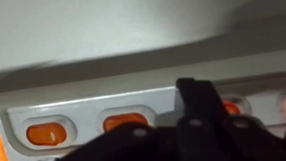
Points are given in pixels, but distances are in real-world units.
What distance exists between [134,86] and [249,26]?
0.065 meters

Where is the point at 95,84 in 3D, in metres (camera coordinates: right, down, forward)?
(-0.025, 0.002, 0.208)

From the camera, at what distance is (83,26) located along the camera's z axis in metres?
0.217

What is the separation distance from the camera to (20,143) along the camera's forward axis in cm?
20.7

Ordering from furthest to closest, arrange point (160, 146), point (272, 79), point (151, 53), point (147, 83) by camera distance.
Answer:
point (151, 53)
point (147, 83)
point (272, 79)
point (160, 146)

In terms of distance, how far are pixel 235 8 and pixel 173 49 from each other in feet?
0.123

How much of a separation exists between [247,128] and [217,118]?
13mm

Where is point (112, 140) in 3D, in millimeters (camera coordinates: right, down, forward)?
(-9, 17, 117)

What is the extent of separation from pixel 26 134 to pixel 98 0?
0.078 meters

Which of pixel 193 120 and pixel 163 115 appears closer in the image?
pixel 193 120

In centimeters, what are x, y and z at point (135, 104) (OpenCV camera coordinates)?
(-0.4, 1.1, 18.8)

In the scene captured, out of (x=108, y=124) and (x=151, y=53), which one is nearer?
(x=108, y=124)

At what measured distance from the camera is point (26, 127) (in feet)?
0.662

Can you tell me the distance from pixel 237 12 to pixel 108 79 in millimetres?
74

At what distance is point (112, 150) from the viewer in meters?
0.111

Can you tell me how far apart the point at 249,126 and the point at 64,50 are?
0.127 meters

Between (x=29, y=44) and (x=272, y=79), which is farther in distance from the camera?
(x=29, y=44)

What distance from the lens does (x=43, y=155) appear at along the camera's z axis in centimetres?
20.3

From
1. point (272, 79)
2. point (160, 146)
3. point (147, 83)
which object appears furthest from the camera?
point (147, 83)

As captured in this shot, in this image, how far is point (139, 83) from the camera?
0.639 ft

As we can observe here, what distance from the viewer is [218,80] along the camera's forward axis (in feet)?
0.584

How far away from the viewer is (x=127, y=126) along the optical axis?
4.83 inches

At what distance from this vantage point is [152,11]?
20.8cm
